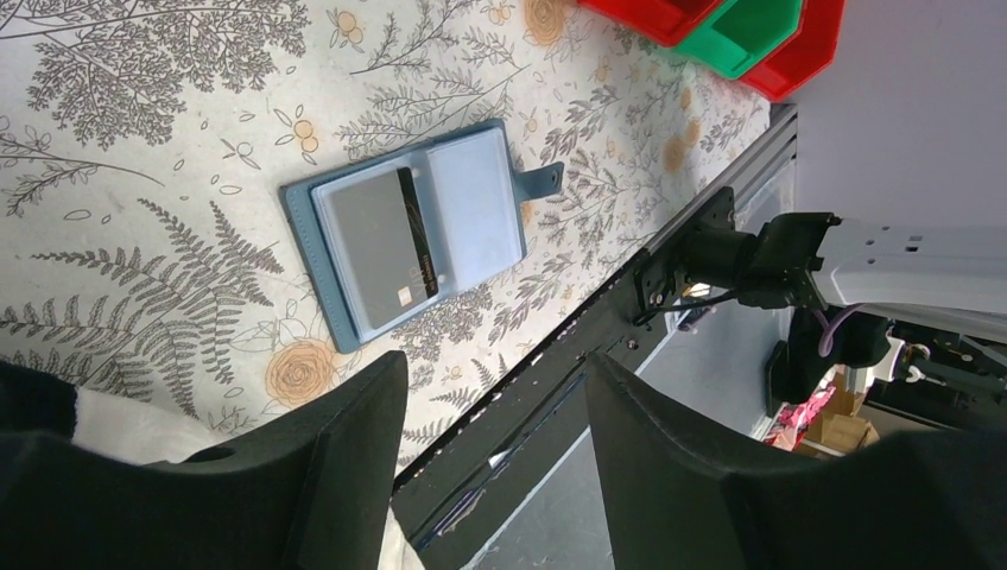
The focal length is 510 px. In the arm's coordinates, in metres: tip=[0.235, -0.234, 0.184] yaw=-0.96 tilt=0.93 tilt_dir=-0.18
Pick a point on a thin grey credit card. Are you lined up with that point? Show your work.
Thin grey credit card: at (375, 207)
Spot straight below the gripper: (277, 262)
Gap right in the picture ~ 0.054 m
Gap up in the picture ~ 0.026 m
Picture right, in the arm's axes = (cos(yaw), sin(yaw)) = (cos(-0.96), sin(-0.96)) = (0.574, -0.819)
Picture up, in the arm's axes = (-sin(yaw), cos(yaw)) = (0.819, 0.574)
Move = gap right * picture right + gap up * picture up = 0.054 * (0.574, -0.819) + 0.026 * (0.819, 0.574) = (0.052, -0.029) m
New position = tip + move = (0.235, -0.234) + (0.052, -0.029) = (0.287, -0.263) m
Distance to move = sqrt(0.052**2 + (-0.029)**2) = 0.060 m
Lined up (within 0.02 m)? 0.060 >= 0.02, so no
